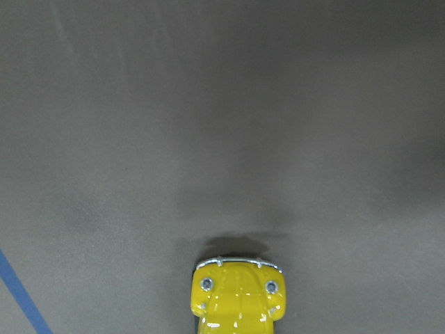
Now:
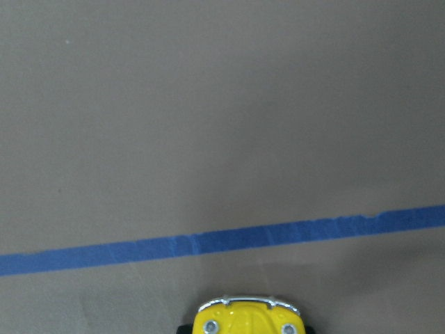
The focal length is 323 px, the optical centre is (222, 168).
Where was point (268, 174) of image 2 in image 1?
out of view
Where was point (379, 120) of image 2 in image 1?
out of view
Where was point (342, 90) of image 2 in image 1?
out of view
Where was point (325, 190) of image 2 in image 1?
out of view
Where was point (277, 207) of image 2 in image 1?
out of view
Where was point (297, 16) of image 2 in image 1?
out of view
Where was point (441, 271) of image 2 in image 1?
out of view
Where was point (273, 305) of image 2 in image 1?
moved
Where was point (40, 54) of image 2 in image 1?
out of view
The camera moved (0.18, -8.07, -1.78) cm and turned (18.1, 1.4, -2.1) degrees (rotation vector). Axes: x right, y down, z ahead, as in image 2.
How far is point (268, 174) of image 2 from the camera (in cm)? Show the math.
In image 1: out of view, so can't triangulate
Depth by eye ≈ 14.2 cm
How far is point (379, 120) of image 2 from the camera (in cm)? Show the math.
In image 1: out of view, so can't triangulate
Depth by eye ≈ 13.8 cm
